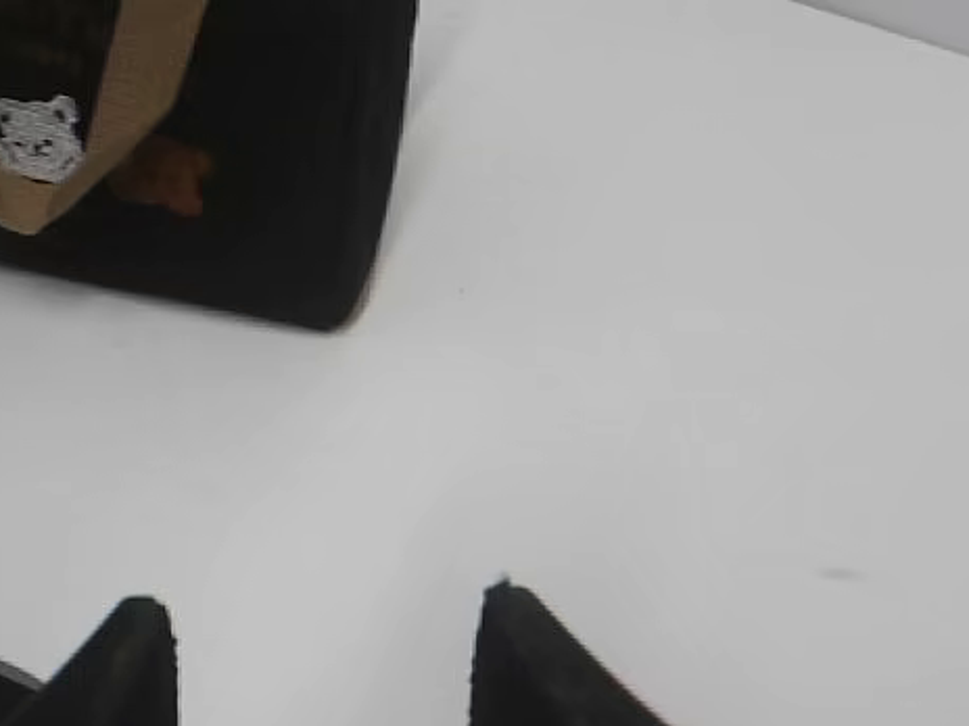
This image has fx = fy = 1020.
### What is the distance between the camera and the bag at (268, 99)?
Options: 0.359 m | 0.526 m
0.359 m

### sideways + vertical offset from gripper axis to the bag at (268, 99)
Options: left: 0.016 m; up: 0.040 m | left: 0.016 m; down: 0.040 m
left: 0.016 m; up: 0.040 m

